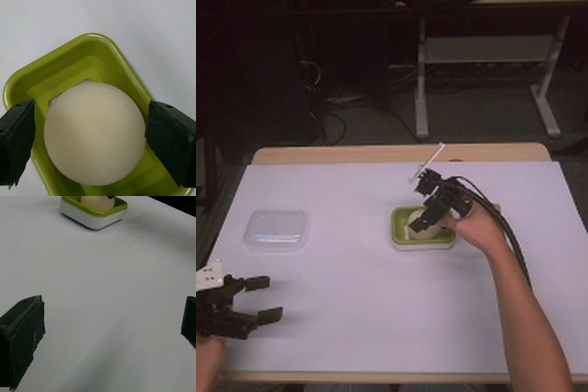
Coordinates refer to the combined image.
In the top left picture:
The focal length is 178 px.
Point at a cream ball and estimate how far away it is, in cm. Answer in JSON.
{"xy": [92, 133], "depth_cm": 11.1}
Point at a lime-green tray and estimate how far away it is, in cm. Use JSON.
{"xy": [72, 61], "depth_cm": 14.5}
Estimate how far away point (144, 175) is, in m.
0.136
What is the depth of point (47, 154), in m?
0.127
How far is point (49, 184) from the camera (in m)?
0.114
